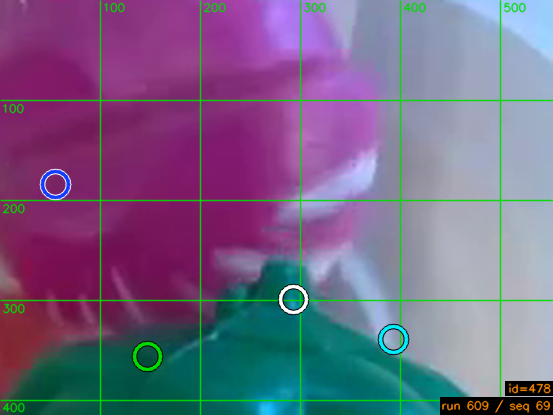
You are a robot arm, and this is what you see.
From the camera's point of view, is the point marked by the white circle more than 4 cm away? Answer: Yep
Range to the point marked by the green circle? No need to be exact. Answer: 8 cm
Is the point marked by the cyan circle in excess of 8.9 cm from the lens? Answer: Yep
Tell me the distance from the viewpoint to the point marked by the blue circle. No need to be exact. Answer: 11 cm
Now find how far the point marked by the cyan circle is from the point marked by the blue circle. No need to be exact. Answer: 7 cm
